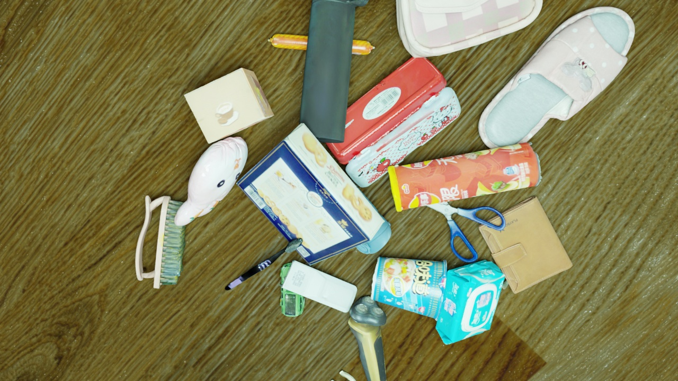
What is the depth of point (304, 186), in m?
0.699
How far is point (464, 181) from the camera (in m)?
0.704
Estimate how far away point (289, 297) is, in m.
0.795
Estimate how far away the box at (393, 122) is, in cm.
75.6
